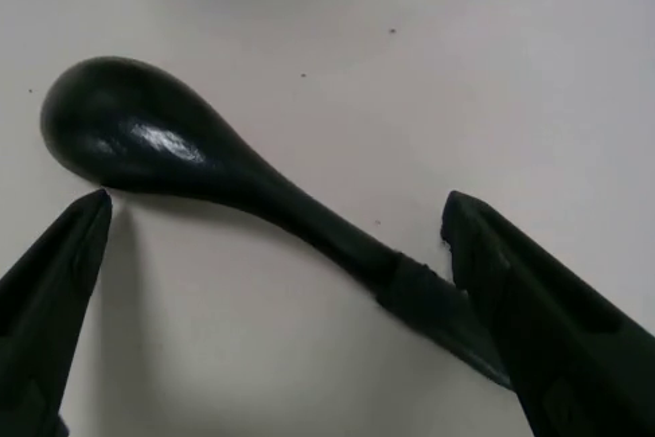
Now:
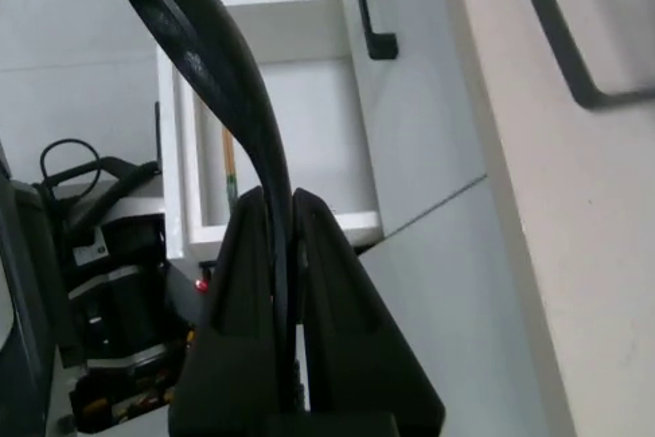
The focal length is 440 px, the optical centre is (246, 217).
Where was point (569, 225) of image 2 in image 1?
[11, 130]
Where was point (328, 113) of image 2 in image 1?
hidden
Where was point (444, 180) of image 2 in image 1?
hidden
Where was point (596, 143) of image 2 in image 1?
[49, 9]
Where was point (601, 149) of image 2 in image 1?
[56, 16]
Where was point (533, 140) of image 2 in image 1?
out of view
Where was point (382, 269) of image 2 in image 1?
hidden
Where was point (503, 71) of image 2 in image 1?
out of view
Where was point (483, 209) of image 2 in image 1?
hidden
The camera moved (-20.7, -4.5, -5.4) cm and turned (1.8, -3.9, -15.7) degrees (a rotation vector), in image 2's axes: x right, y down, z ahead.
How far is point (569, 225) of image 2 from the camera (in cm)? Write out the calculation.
Same point in image 1: (11, 130)
Lens distortion: small
Corrected for the turn = (11, 130) rotated by (-1.8, 3.9, 15.7) degrees = (78, 93)
Shift in x = 78 − 569 = -491 px
Pixels from centre = 78 − 246 = -168 px
Depth = (focal length × move right − pixels from centre × move ahead) ÷ shift = (440 × (-20.7) − (-168) × (-5.4)) ÷ (-491) = (-9108 − 907.2) ÷ (-491) = -10015.2 ÷ (-491) = 20.4 cm
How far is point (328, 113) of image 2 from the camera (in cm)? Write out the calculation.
Same point in image 1: hidden, so can't triangulate
Depth ≈ 65.9 cm
